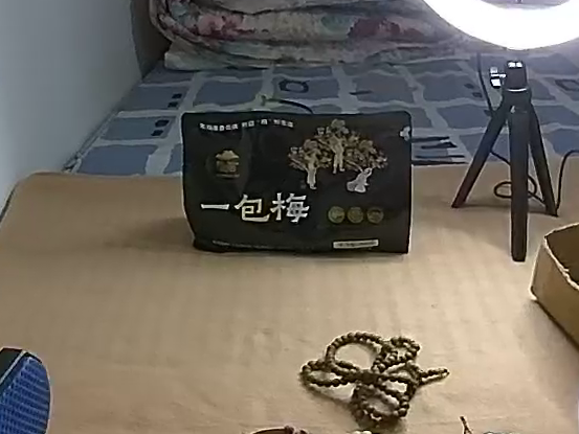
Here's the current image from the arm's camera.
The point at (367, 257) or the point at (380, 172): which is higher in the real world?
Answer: the point at (380, 172)
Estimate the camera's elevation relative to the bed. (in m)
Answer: about 0.355 m
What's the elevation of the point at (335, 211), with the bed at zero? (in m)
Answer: about 0.048 m
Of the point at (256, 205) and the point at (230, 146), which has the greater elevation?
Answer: the point at (230, 146)
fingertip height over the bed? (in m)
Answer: about 0.271 m
